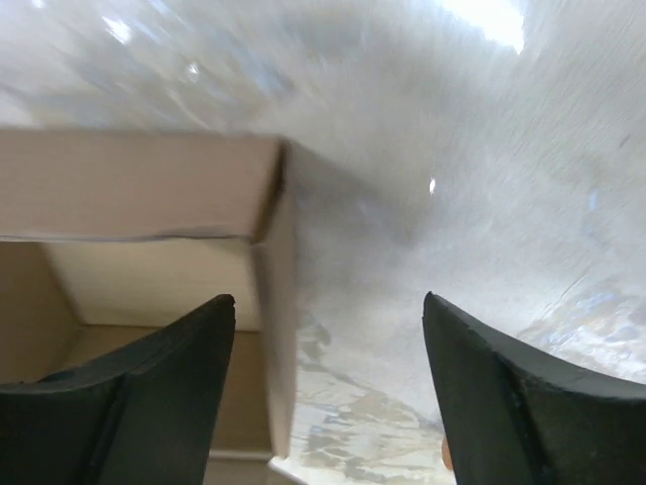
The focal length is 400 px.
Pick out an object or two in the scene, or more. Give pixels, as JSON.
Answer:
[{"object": "box wall", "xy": [275, 313]}]

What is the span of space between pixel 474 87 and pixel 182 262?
131 mm

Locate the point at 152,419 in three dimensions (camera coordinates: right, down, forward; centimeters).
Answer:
(-3.7, 3.5, 8.1)

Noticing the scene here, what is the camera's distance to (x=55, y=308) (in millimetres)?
176

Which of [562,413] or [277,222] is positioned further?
[277,222]

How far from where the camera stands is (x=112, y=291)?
0.181 m

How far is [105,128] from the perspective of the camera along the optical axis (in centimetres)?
13.4

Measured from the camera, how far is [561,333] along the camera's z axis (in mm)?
195

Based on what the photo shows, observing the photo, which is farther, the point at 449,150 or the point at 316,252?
the point at 316,252

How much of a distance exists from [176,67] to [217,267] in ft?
0.265

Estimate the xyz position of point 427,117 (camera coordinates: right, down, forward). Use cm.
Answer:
(3.2, -4.3, 13.1)

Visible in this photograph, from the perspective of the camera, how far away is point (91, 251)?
0.167 meters

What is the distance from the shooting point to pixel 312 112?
13.1 cm

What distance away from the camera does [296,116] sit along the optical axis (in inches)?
5.17

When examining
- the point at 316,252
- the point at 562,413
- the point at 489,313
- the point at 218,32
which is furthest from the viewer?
the point at 489,313

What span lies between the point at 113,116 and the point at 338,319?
0.124 metres

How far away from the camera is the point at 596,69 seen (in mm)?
121

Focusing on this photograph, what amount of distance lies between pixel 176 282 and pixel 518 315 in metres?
0.160
